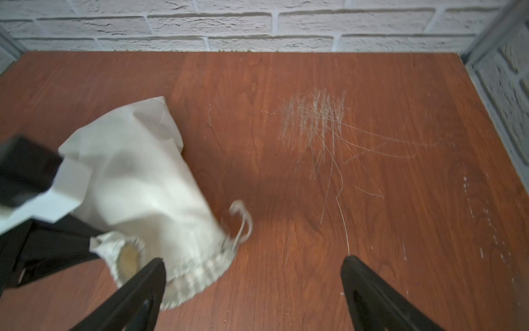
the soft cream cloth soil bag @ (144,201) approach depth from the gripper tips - 12.2 centimeters
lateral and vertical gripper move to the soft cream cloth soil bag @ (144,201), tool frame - left 13.9 centimeters / down 5.6 centimeters
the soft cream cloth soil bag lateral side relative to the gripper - left
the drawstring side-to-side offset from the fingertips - left 2.9 centimeters
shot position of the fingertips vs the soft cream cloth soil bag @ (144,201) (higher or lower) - lower
